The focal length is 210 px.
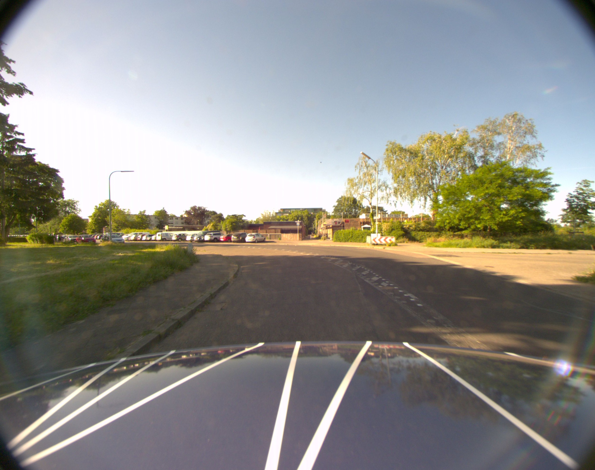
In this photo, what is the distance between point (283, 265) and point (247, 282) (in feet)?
11.0

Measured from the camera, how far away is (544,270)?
8.17 m

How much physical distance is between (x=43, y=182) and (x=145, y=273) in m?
37.3

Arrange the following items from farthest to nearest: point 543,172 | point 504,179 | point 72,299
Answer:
1. point 504,179
2. point 543,172
3. point 72,299

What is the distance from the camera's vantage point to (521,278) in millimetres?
7015

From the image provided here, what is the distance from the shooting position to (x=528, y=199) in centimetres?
1380

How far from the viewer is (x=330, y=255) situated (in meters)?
13.3

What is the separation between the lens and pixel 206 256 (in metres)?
14.0

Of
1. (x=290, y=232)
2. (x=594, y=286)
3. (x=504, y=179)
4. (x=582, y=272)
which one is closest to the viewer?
(x=594, y=286)

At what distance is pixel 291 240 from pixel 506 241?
81.9ft

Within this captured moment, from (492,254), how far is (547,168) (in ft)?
22.9

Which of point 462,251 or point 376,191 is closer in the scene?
point 462,251

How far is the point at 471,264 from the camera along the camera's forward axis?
32.1ft

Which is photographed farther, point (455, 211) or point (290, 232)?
point (290, 232)

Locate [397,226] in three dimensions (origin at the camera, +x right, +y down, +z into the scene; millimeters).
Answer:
(11408, -1283, 24009)

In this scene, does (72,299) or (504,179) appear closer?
(72,299)

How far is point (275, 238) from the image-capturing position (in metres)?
36.7

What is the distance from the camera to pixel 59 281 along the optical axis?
19.8 ft

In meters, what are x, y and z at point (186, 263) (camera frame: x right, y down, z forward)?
(-4.54, 1.07, 8.45)

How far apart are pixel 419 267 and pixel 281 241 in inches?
963

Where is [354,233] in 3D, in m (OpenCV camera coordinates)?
(7.20, -0.56, 26.82)

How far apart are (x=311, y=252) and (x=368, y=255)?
4182mm

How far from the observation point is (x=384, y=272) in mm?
8147
